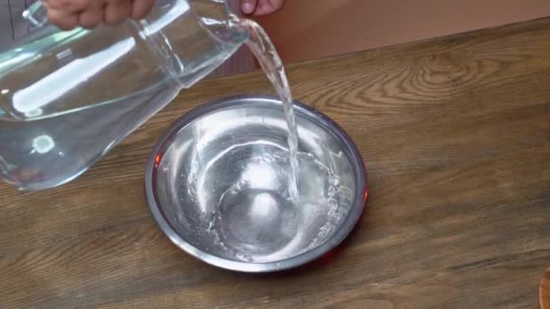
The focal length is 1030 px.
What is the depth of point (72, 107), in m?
1.030
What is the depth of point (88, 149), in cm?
107.3
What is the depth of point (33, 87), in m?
1.010
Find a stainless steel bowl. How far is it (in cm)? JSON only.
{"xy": [251, 185], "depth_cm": 127.5}
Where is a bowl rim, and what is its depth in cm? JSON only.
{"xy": [251, 265], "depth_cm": 110.6}
